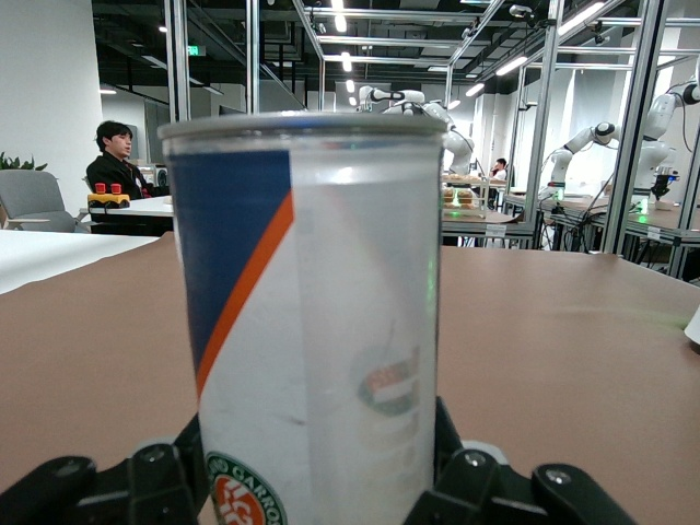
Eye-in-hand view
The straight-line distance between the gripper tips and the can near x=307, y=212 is 10.9 cm.
